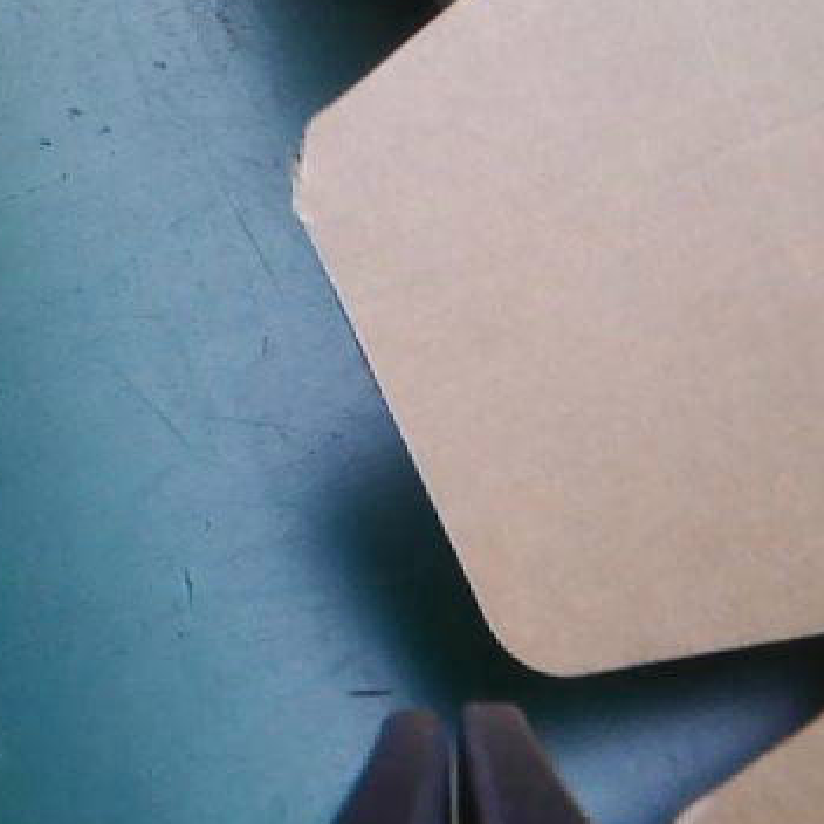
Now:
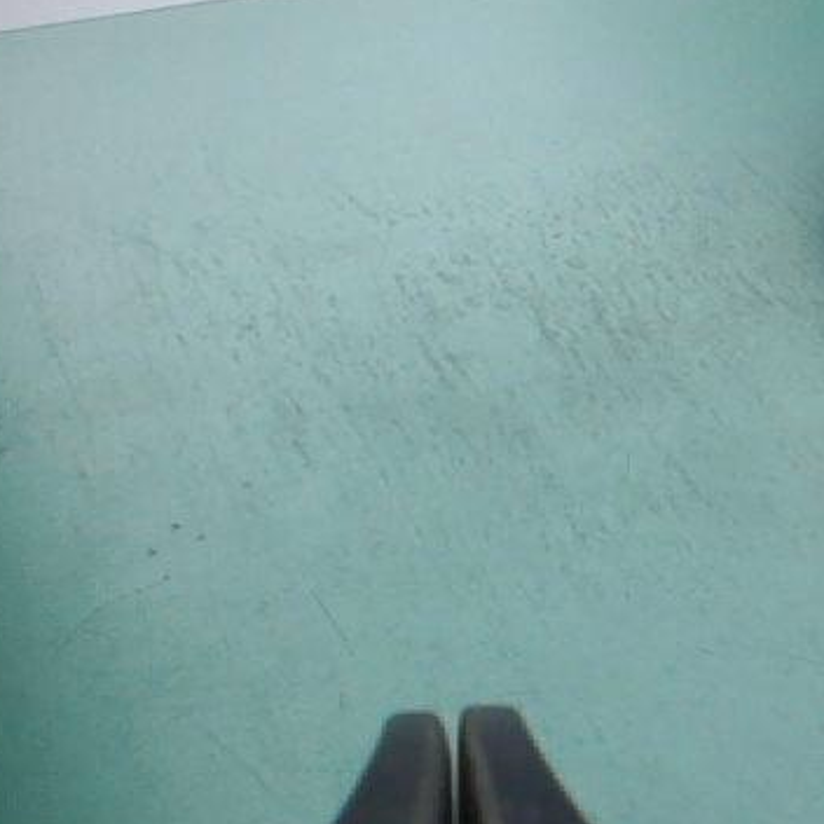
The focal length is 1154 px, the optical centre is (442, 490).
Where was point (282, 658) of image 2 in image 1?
[198, 293]
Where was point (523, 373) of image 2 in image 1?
out of view
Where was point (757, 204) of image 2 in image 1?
out of view
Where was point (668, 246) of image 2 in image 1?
out of view
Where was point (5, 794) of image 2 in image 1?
out of view
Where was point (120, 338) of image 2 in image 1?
out of view
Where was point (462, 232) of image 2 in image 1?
out of view
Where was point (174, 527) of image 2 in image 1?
[72, 115]
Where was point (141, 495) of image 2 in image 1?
[31, 67]
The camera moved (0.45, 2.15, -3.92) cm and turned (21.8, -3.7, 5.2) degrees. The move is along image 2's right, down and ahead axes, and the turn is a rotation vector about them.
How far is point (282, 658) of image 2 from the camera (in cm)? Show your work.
In image 1: (198, 293)
Lens distortion: small
Without the rotation = (198, 293) rotated by (-21.8, 3.7, -5.2) degrees = (277, 757)
Parallax in y = 757 - 658 = 99 px
Pixels from centre = 757 - 490 = 267 px
Depth = (focal length * move down - pixels from centre * move ahead) / parallax = (1154 * 2.15 - 267 * (-3.92)) / 99 = (2481.1 - (-1046.64)) / 99 = 3527.74 / 99 = 35.6 cm
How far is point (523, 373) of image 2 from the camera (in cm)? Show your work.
In image 1: out of view, so can't triangulate
Estimated depth: about 46.1 cm
